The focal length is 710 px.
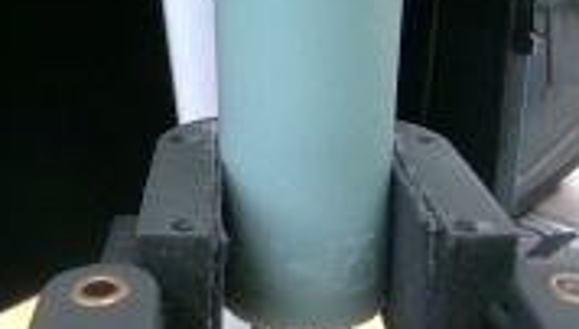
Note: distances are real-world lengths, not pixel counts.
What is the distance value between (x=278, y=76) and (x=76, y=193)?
1.351 meters

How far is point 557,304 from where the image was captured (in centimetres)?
7.0

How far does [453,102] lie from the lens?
1.609 meters

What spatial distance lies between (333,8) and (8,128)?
125.9cm

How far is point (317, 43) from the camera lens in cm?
8.0

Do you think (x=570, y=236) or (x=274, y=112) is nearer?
(x=274, y=112)

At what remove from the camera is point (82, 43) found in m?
1.283

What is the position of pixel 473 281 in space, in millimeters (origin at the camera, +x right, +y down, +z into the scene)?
(20, 13, 77)

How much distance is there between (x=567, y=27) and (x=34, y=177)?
1.395 meters

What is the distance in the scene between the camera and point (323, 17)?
0.261 ft

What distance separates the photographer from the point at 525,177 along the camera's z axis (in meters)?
1.941

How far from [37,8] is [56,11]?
3.7 centimetres

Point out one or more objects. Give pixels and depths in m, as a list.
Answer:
- teal handle [307,47]: 0.080 m

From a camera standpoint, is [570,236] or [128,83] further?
[570,236]

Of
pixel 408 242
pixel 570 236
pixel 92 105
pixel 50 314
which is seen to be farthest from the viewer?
pixel 570 236

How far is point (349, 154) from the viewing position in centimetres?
8.6

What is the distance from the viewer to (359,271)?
0.092 m

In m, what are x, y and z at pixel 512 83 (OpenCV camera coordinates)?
(0.493, -0.181, 1.595)
